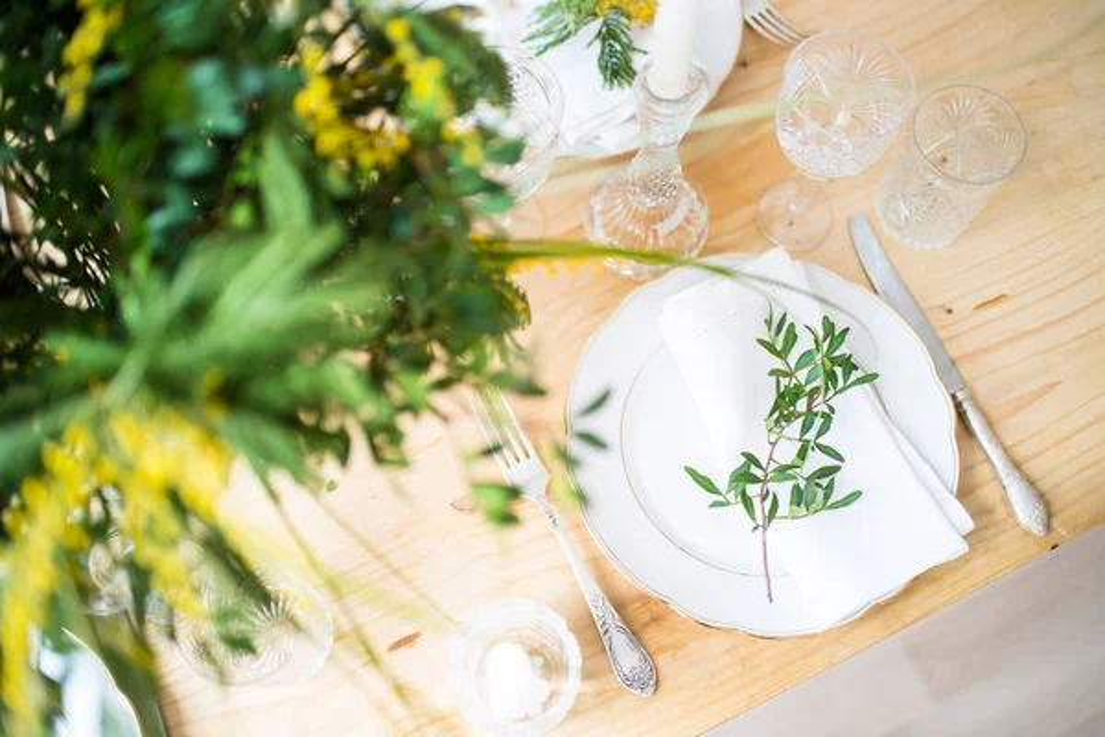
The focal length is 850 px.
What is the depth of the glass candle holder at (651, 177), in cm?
84.8
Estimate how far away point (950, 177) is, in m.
0.850
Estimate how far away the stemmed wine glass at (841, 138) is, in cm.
84.6
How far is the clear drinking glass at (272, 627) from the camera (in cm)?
73.7
